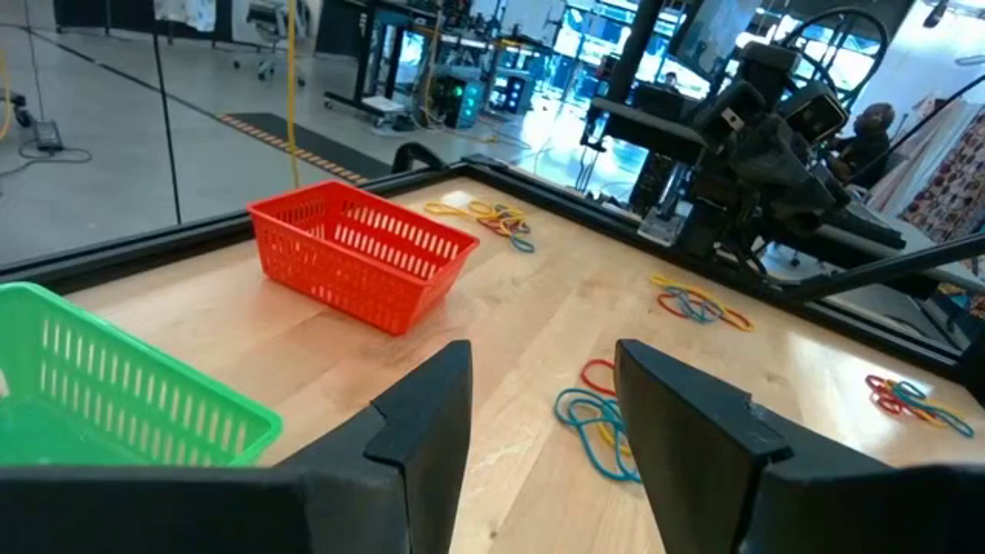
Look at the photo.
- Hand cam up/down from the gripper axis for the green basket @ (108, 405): Down.
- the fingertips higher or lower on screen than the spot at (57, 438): Higher.
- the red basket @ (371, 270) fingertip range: 252 millimeters.
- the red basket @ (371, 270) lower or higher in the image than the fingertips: Higher.
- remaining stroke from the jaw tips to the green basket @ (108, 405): 92 millimeters.
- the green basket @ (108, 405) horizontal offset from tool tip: Left: 184 millimeters.
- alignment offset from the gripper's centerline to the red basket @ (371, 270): Left: 96 millimeters; down: 53 millimeters.
